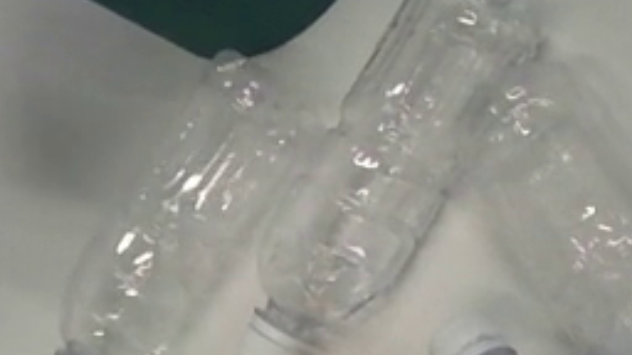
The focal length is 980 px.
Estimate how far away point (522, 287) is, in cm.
43.6
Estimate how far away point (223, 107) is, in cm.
54.5
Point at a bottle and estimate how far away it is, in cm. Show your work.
Location: (361, 208)
Edges: (326, 136), (441, 203)
Apparent size = √((441 - 326)² + (203 - 136)²) = 133 px
Actual size ≈ 6.3 cm
Distance = focal length · actual size / apparent size = 980 · 6.3 / 133 = 46.4 cm
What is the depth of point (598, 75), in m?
0.438
